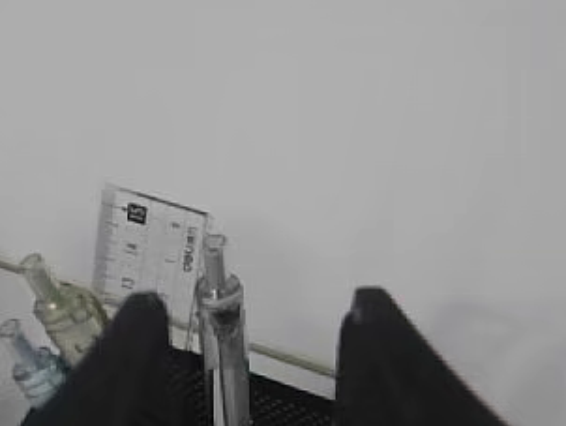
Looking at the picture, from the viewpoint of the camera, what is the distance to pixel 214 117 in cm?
44.3

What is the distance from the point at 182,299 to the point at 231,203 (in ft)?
0.57

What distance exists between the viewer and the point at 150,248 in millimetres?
234

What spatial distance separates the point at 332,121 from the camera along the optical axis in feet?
1.45

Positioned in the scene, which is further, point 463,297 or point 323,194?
point 323,194

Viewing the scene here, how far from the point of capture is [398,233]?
0.40 m

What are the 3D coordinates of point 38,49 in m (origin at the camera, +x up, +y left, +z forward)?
(0.085, 0.128, 0.474)

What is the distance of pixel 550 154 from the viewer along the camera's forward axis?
42.7 centimetres

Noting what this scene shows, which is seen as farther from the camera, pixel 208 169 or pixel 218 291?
pixel 208 169

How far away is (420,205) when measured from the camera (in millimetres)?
410

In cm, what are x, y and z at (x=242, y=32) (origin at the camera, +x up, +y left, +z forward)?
(9.5, 2.1, 48.1)

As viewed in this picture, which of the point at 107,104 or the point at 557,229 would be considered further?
the point at 107,104

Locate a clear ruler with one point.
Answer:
[150, 243]

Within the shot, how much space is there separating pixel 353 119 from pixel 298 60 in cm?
4.8

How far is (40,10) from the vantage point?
1.617ft

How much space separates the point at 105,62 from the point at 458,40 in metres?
0.18

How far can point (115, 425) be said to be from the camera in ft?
0.28

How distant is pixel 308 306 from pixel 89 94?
162 mm
